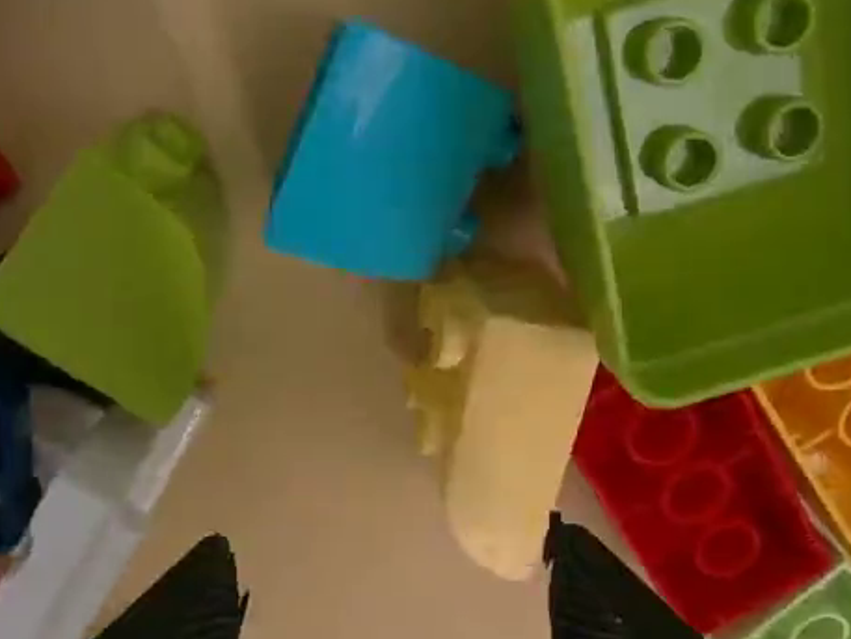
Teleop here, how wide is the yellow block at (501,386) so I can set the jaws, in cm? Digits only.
2.8
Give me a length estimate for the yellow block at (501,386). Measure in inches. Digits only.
1.7
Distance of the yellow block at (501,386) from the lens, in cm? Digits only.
11.2
